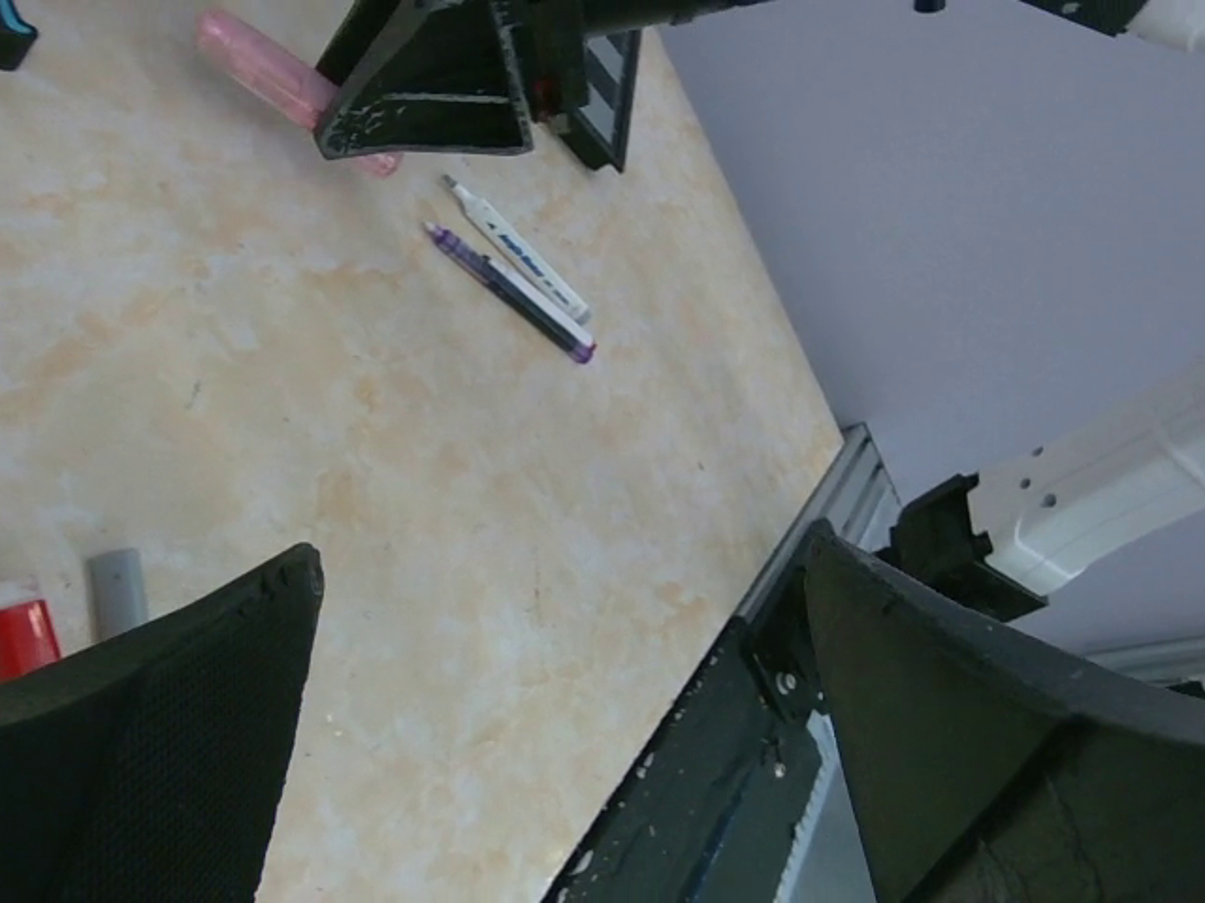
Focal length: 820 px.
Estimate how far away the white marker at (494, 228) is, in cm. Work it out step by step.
Physical span: about 10.8 cm
Edge pixels: (443, 177), (586, 319)
Span in pixels = sqrt((586 - 443)^2 + (319 - 177)^2) = 202 px
Depth = focal length * physical span / span in pixels = 820 * 10.8 / 202 = 43.8 cm
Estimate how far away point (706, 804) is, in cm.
41.7
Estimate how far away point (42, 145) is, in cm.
25.6
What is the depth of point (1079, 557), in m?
0.432
